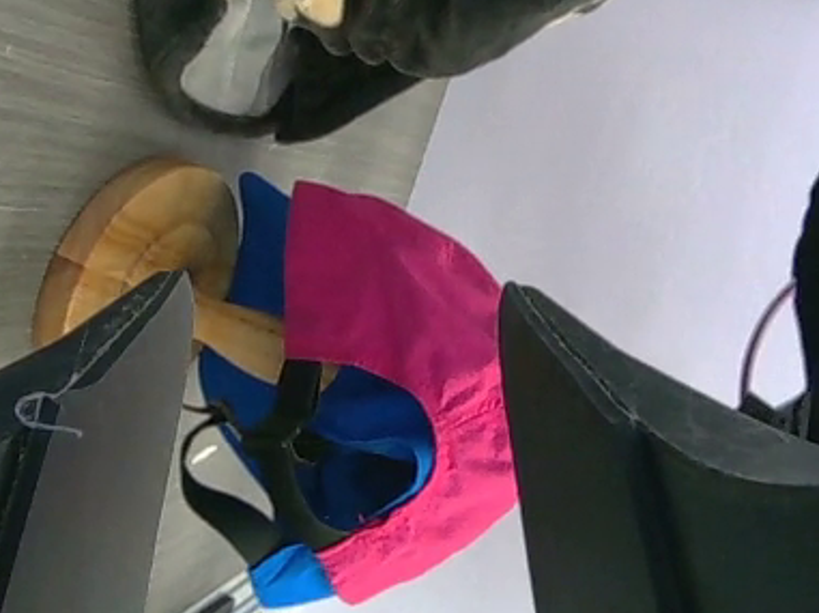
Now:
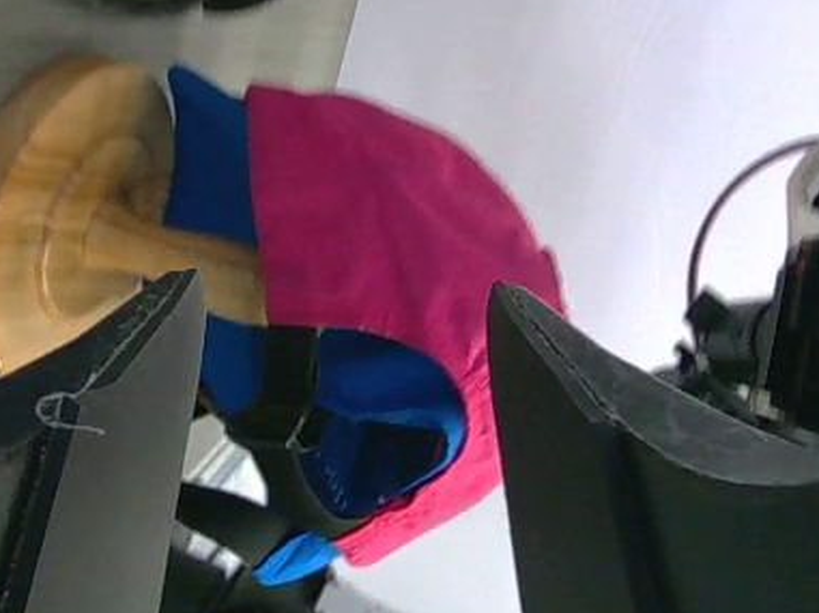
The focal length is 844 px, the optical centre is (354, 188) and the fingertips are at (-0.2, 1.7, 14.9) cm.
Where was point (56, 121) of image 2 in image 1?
[145, 199]
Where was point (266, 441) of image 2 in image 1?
[265, 440]
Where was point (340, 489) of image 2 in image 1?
[328, 505]
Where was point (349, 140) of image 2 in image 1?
[365, 225]
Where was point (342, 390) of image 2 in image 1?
[338, 423]
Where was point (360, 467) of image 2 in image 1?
[345, 489]
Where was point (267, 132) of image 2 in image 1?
[301, 213]
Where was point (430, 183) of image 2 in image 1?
[427, 262]
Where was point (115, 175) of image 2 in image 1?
[185, 253]
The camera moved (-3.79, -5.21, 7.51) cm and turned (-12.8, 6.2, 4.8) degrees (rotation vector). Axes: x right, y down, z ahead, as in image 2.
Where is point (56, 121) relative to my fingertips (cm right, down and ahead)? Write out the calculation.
Same point in image 1: (145, 199)
Lens distortion: small
Without the rotation = (145, 199) rotated by (12.8, -6.2, -4.8) degrees = (33, 28)
Disparity in y = 28 - 121 = -93 px
Pixels from centre = 28 - 188 = -160 px
Depth = (focal length * move down - pixels from centre * move ahead) / disparity = (844 * (-5.21) - (-160) * 7.51) / (-93) = (-4397.24 - (-1201.6)) / (-93) = -3195.64 / (-93) = 34.4 cm
Right of the camera = (x - centre x) * depth / focal length = (56 - 354) * 34.4 / 844 = -12.1 cm
Down from the camera = (y - centre y) * depth / focal length = (121 - 188) * 34.4 / 844 = -2.7 cm
Offset = (right, down, depth) - fingertips = (-12.1, -2.7, 34.4) - (-0.2, 1.7, 14.9) = (-11.9, -4.4, 19.5) cm
Between the fingers? no
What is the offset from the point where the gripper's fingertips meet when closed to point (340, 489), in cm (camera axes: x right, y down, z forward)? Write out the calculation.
Same point in image 1: (328, 505)
Lens distortion: small
Without the rotation = (328, 505) rotated by (12.8, -6.2, -4.8) degrees = (257, 310)
Disparity in y = 310 - 489 = -179 px
Pixels from centre = 310 - 188 = 122 px
Depth = (focal length * move down - pixels from centre * move ahead) / disparity = (844 * (-5.21) - 122 * 7.51) / (-179) = (-4397.24 - 916.22) / (-179) = -5313.46 / (-179) = 29.7 cm
Right of the camera = (x - centre x) * depth / focal length = (340 - 354) * 29.7 / 844 = -0.5 cm
Down from the camera = (y - centre y) * depth / focal length = (489 - 188) * 29.7 / 844 = 10.6 cm
Offset = (right, down, depth) - fingertips = (-0.5, 10.6, 29.7) - (-0.2, 1.7, 14.9) = (-0.3, 8.9, 14.8) cm
Between the fingers? no
